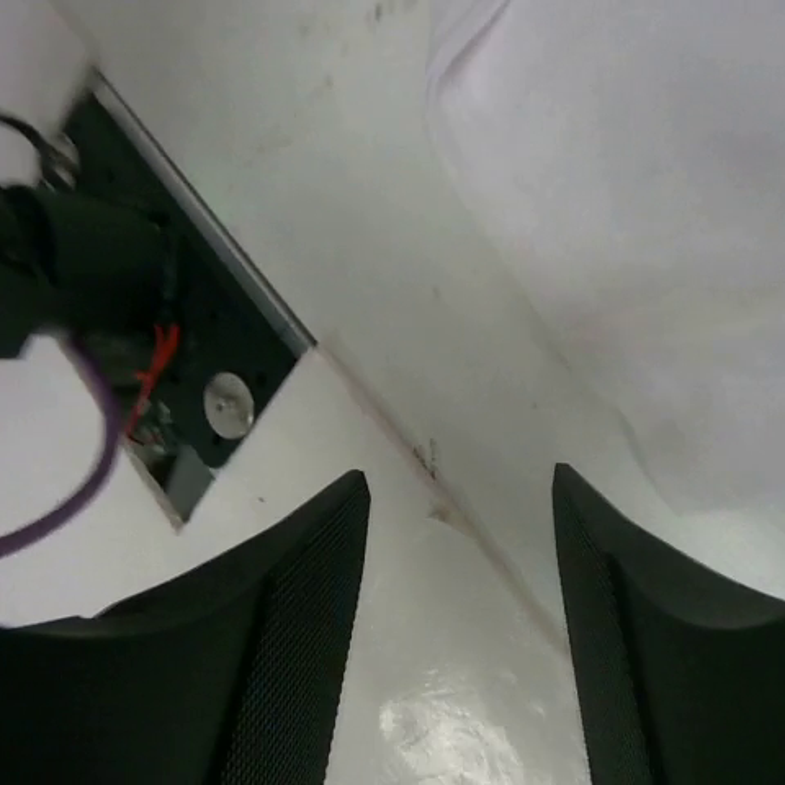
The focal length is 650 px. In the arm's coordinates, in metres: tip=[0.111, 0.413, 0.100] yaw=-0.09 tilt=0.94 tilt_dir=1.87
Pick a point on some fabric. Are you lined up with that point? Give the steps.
Fabric: at (736, 200)
Where the gripper would land if lowered vertically: (583, 445)
Error right in the image ≈ 0.052 m
Error up in the image ≈ 0.078 m
Image right, in the arm's axes = (cos(yaw), sin(yaw)) = (cos(-0.09), sin(-0.09)) = (0.996, -0.090)
Image up, in the arm's axes = (-sin(yaw), cos(yaw)) = (0.090, 0.996)
Move = error right * image right + error up * image up = 0.052 * (0.996, -0.090) + 0.078 * (0.090, 0.996) = (0.059, 0.073) m
Target = tip + move = (0.111, 0.413) + (0.059, 0.073) = (0.170, 0.486) m
Length of the move = sqrt(0.059^2 + 0.073^2) = 0.094 m
Lined up (within 0.02 m)? 0.094 >= 0.02, so no
